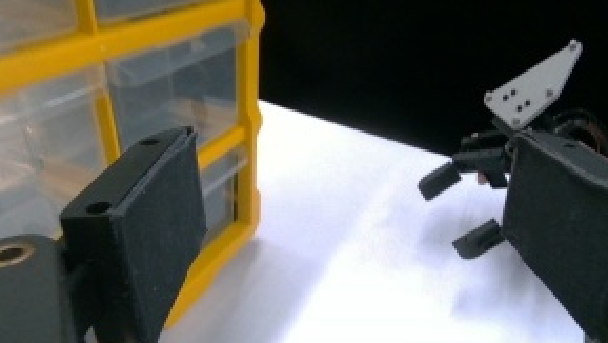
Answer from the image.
Depth to the spot at <518, 318>, please.
[A] 19.3 centimeters [B] 36.7 centimeters
B

How much farther than the spot at <1, 123> is the spot at <219, 154> from the camera?
[A] 15.7 centimeters [B] 26.7 centimeters
A

Tell me the distance from the viewpoint to the spot at <200, 93>.
[A] 62.0 centimeters [B] 30.7 centimeters
B

is the spot at <266, 261> closer than 90 centimeters to the camera
[A] Yes [B] No
A

What depth does the camera see the spot at <402, 171> at?
[A] 30.1 centimeters [B] 105.6 centimeters [C] 197.7 centimeters [D] 56.4 centimeters
D

